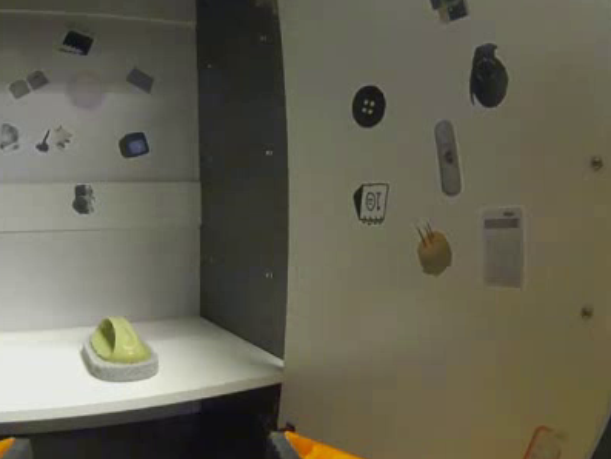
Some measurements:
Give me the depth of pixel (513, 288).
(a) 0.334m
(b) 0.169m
a

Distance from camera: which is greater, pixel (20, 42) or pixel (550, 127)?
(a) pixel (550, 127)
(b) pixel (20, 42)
b

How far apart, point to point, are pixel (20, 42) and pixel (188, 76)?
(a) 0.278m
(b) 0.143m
a

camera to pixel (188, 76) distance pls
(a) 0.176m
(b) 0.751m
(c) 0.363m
b

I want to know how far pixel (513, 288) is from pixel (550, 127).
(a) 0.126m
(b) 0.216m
a

